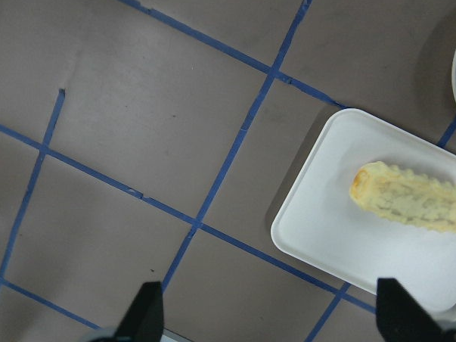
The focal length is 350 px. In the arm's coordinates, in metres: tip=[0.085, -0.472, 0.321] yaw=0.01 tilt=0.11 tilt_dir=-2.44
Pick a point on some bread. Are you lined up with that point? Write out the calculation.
Bread: at (407, 197)
Where the gripper would land: (270, 159)
Gap right in the image ≈ 0.166 m
Gap up in the image ≈ -0.041 m
Image right, in the arm's axes = (cos(yaw), sin(yaw)) = (cos(0.01), sin(0.01)) = (1.000, 0.010)
Image up, in the arm's axes = (-sin(yaw), cos(yaw)) = (-0.010, 1.000)
Move = gap right * image right + gap up * image up = 0.166 * (1.000, 0.010) + (-0.041) * (-0.010, 1.000) = (0.166, -0.039) m
Goal = tip + move = (0.085, -0.472) + (0.166, -0.039) = (0.251, -0.511) m
Distance to move = sqrt(0.166^2 + (-0.039)^2) = 0.171 m
Lined up (within 0.02 m)? 0.171 >= 0.02, so no
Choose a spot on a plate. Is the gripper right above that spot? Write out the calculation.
Plate: at (319, 226)
Where the gripper would land: (270, 159)
Gap right in the image ≈ 0.067 m
Gap up in the image ≈ -0.096 m
Image right, in the arm's axes = (cos(yaw), sin(yaw)) = (cos(0.01), sin(0.01)) = (1.000, 0.010)
Image up, in the arm's axes = (-sin(yaw), cos(yaw)) = (-0.010, 1.000)
Move = gap right * image right + gap up * image up = 0.067 * (1.000, 0.010) + (-0.096) * (-0.010, 1.000) = (0.068, -0.095) m
Goal = tip + move = (0.085, -0.472) + (0.068, -0.095) = (0.153, -0.567) m
Distance to move = sqrt(0.068^2 + (-0.095)^2) = 0.117 m
Lined up (within 0.02 m)? 0.117 >= 0.02, so no
